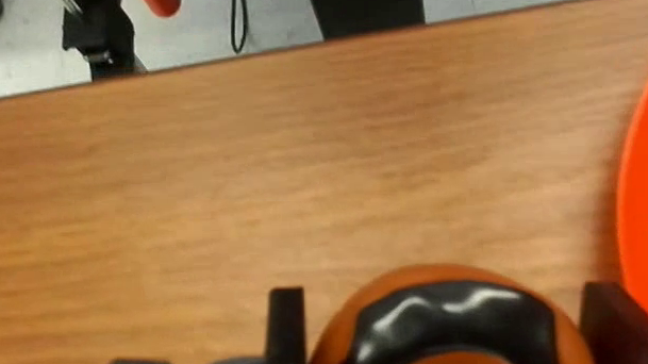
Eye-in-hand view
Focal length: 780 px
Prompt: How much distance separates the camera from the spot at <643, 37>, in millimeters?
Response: 246 mm

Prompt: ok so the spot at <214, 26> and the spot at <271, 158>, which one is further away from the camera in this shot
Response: the spot at <214, 26>

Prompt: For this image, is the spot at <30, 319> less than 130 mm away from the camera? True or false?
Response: false

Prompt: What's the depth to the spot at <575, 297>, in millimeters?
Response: 225 mm

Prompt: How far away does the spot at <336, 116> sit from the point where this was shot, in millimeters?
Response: 256 mm

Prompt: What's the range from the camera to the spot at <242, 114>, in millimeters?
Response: 263 mm

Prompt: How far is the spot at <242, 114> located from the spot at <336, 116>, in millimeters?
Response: 32 mm

